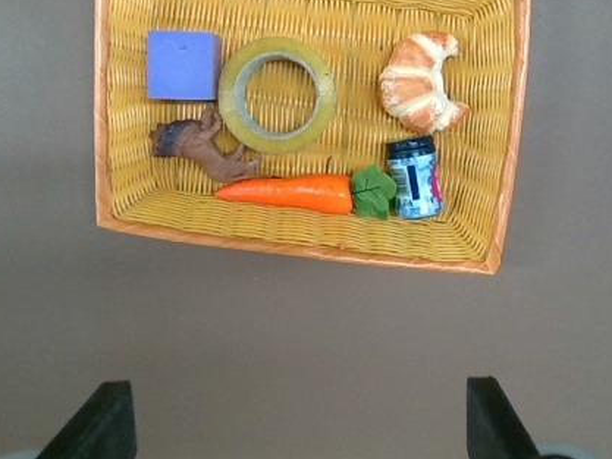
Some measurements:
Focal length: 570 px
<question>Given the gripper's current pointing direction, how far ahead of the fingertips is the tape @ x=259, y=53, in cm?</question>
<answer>About 38.8 centimetres.</answer>
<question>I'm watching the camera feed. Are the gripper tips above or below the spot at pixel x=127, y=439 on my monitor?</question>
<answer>Above.</answer>
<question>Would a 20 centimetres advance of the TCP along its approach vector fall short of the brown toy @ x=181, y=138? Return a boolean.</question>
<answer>True</answer>
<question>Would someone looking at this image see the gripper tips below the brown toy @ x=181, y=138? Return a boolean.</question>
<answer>True.</answer>
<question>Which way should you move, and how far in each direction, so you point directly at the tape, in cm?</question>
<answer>6.1 centimetres to the left, 13.6 centimetres up.</answer>
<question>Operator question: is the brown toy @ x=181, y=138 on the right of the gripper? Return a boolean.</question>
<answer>False</answer>
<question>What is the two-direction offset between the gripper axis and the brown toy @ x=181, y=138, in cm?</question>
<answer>14.2 centimetres to the left, 5.5 centimetres up.</answer>
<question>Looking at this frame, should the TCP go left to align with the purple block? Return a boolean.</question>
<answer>True</answer>
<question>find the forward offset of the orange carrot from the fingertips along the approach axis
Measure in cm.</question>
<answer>About 40.5 centimetres.</answer>
